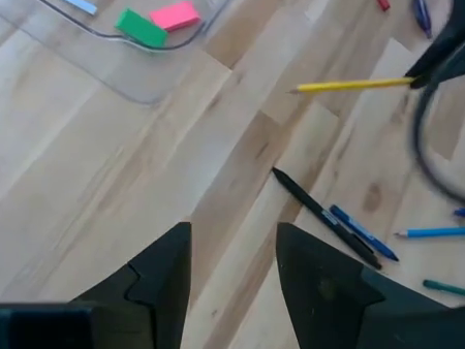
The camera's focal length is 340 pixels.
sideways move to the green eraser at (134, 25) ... Left: 8.2 cm
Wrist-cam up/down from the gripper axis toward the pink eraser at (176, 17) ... Up
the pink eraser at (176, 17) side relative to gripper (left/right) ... Left
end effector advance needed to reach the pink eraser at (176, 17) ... 26.8 cm
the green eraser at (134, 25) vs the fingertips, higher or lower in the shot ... Higher
